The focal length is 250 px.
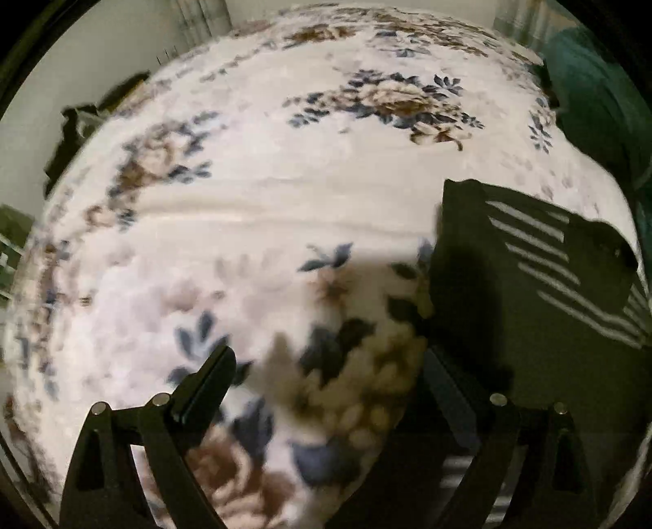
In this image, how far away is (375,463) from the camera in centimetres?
14.1

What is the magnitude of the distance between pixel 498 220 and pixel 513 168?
111 mm

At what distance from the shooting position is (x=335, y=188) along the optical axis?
8.62 inches

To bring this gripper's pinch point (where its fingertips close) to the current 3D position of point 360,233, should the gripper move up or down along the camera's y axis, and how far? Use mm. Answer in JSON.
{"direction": "up", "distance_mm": 68}

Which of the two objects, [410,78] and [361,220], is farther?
[410,78]

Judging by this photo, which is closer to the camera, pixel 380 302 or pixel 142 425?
pixel 142 425

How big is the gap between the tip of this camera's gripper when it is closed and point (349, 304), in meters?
0.056

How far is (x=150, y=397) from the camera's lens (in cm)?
15.7

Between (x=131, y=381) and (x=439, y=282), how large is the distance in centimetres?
28.3

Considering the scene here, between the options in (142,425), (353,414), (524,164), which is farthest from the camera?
(524,164)

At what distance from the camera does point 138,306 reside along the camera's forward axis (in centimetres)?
18.5

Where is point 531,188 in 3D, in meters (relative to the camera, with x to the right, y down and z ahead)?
(0.249, -0.105, 0.219)

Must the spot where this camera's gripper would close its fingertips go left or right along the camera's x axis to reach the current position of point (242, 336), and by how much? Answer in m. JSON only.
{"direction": "left", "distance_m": 0.064}

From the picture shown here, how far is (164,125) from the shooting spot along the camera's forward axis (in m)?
0.283

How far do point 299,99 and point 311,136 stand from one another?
8.9cm

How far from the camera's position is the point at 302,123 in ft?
0.833

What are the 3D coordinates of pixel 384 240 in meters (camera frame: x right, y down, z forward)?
(0.046, -0.027, 0.200)

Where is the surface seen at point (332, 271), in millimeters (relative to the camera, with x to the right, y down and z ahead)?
(3, -2, 192)

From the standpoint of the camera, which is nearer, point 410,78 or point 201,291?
point 201,291

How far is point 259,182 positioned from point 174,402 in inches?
8.11

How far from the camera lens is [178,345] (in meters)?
0.174

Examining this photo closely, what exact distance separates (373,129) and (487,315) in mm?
224

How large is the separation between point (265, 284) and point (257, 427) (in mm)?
110

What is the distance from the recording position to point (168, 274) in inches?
7.68

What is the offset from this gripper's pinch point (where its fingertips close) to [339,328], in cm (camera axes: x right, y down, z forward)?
(0.8, 0.5, 4.7)

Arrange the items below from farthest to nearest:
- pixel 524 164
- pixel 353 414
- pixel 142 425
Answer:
pixel 524 164 → pixel 353 414 → pixel 142 425

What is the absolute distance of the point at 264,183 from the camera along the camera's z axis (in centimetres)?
22.4
